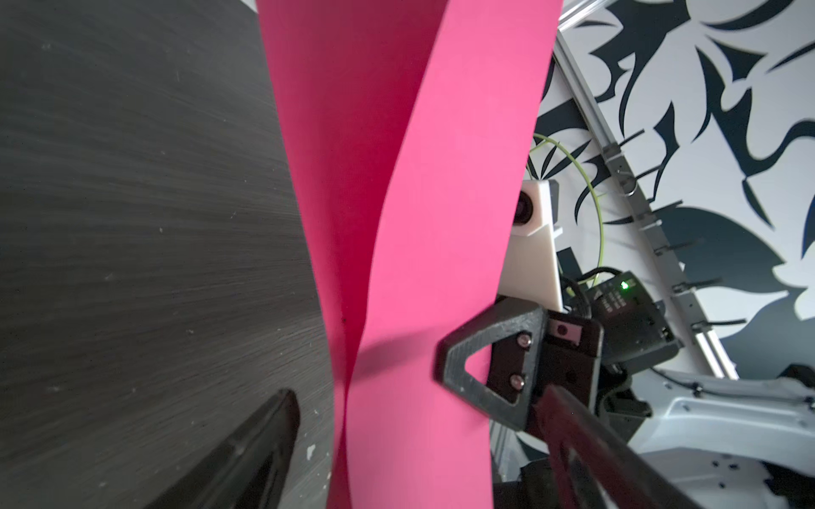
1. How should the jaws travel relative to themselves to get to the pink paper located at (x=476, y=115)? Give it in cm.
right by 2, then up by 8, then forward by 2
